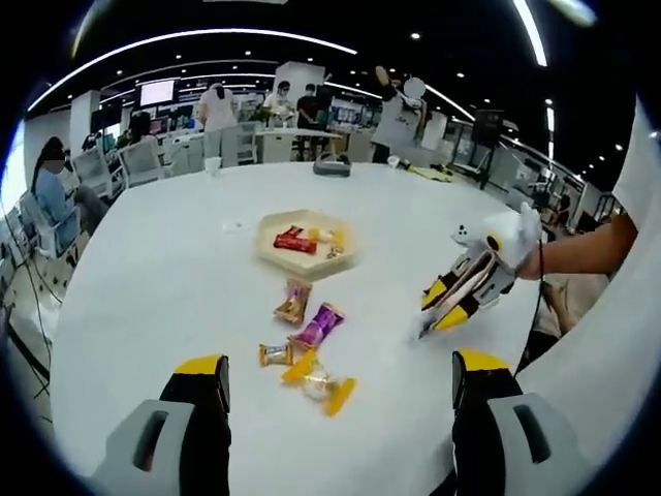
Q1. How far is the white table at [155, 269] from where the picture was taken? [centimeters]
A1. Close to 31.2 cm.

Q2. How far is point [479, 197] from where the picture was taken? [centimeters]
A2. Close to 123.2 cm.

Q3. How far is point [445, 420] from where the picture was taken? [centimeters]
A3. Close to 18.8 cm.

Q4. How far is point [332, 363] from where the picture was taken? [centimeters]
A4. Close to 25.0 cm.

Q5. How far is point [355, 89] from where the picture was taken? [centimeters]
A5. Close to 464.5 cm.

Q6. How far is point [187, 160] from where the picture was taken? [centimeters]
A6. Close to 185.0 cm.

